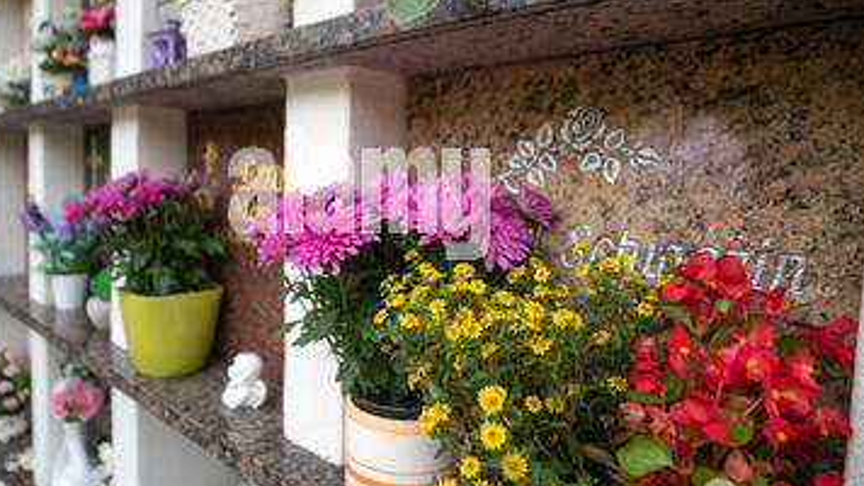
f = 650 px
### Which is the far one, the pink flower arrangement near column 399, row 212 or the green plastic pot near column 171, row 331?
The green plastic pot.

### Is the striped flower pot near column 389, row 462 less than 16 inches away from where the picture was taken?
No.

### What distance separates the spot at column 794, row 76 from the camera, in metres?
0.508 metres.

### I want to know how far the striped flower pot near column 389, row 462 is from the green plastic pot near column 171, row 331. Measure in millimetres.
495 millimetres.

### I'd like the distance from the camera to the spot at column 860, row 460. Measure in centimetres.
43.0 centimetres.

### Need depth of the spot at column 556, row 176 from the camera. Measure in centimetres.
63.7 centimetres.

